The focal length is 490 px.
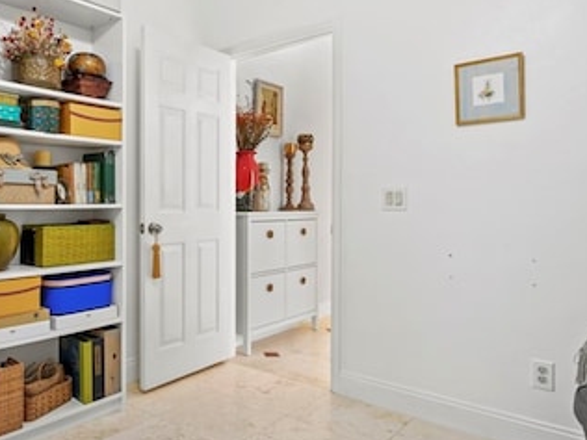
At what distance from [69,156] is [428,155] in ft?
6.12

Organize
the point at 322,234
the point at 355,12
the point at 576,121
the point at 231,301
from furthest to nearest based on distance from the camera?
the point at 322,234, the point at 231,301, the point at 355,12, the point at 576,121

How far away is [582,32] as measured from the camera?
7.64ft

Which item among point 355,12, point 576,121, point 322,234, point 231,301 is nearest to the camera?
point 576,121

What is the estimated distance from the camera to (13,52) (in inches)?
80.8

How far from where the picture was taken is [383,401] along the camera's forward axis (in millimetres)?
2813

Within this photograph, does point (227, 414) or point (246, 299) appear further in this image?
point (246, 299)

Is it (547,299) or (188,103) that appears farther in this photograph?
(188,103)

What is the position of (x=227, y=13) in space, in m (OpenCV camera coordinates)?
(-0.46, -1.41, 3.26)

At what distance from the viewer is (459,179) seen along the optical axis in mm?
2592

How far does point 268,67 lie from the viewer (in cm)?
450

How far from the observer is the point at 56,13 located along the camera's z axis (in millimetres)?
2329

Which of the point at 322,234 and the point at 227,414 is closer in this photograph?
the point at 227,414

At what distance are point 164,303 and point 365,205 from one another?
4.15 feet

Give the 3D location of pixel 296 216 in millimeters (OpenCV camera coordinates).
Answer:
(-17, -39, 4081)

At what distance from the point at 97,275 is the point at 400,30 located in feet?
6.63

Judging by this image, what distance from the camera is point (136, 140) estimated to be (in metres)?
2.82

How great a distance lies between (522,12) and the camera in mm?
2432

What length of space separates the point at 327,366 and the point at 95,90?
2.27 m

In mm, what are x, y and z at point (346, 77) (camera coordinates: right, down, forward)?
(265, -803, 2836)

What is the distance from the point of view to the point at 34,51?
206 cm

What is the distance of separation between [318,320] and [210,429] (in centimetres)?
234

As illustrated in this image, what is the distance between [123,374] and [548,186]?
2.16m
